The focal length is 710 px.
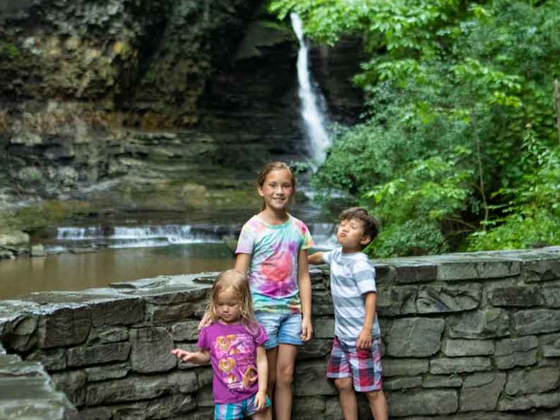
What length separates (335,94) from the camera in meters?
22.9

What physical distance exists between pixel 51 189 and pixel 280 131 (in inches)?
296

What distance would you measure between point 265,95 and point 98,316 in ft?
63.3

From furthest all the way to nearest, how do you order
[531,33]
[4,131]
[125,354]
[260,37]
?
[260,37], [4,131], [531,33], [125,354]

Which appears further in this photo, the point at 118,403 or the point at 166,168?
the point at 166,168

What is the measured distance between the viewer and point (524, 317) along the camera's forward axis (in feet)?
14.4

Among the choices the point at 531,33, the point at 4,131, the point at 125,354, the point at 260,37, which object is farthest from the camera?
the point at 260,37

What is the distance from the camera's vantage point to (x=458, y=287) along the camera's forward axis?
169 inches

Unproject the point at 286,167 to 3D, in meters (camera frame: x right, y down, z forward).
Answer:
(0.03, -0.23, 3.75)

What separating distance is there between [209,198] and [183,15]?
694cm

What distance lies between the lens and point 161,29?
20.7 meters

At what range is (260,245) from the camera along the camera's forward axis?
3.78 meters

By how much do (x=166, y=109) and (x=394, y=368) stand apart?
1752 centimetres

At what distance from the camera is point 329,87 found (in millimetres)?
23026

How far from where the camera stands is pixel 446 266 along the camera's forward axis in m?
4.25

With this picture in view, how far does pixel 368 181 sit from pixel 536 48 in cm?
313

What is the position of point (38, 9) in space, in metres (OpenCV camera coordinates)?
(-6.28, -5.22, 18.29)

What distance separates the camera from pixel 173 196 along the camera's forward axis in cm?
1680

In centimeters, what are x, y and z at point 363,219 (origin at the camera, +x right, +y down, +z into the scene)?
(46, 5, 392)

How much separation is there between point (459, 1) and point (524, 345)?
950cm

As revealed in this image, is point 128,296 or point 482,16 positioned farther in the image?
point 482,16

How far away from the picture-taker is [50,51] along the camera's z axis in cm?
1869

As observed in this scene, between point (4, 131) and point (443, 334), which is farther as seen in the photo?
point (4, 131)
